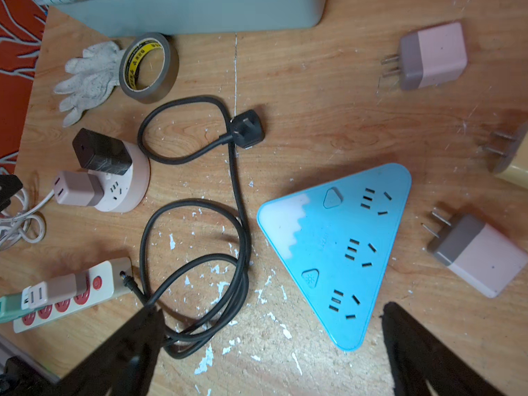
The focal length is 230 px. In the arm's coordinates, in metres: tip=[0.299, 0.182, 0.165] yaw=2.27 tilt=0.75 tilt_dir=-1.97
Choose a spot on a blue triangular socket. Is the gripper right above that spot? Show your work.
Blue triangular socket: at (337, 246)
Where the gripper would land: (323, 272)
Offset right in the image ≈ 0.012 m
Offset up in the image ≈ 0.020 m
Image right, in the arm's axes = (cos(yaw), sin(yaw)) = (cos(2.27), sin(2.27)) = (-0.644, 0.765)
Image up, in the arm's axes = (-sin(yaw), cos(yaw)) = (-0.765, -0.644)
Move = offset right × image right + offset up × image up = 0.012 × (-0.644, 0.765) + 0.020 × (-0.765, -0.644) = (-0.023, -0.004) m
Goal = tip + move = (0.299, 0.182) + (-0.023, -0.004) = (0.276, 0.178) m
Length of the move = √((-0.023)² + (-0.004)²) = 0.023 m
Lined up (within 0.02 m)? 0.023 ≥ 0.02, so no
